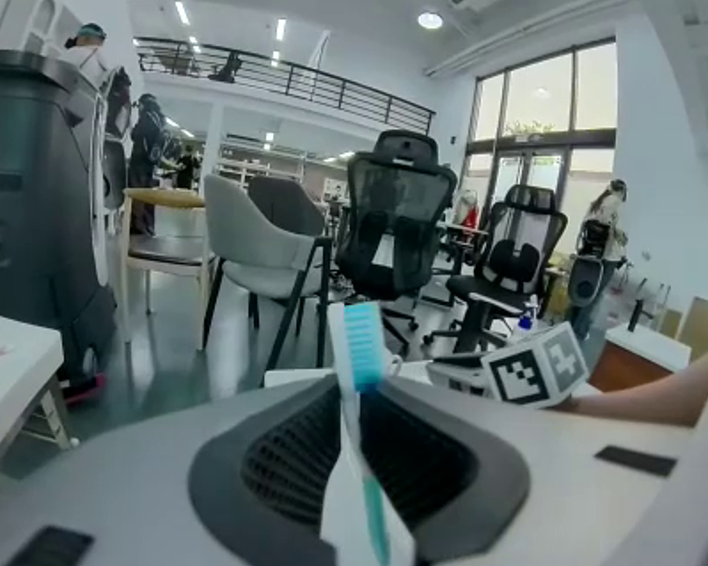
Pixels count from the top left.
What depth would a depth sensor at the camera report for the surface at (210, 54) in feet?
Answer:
about 13.0 ft
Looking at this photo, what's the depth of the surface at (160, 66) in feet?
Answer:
about 12.1 ft
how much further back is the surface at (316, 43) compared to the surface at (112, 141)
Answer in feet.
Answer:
about 11.0 ft
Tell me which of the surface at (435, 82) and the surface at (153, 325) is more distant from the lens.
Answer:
the surface at (435, 82)
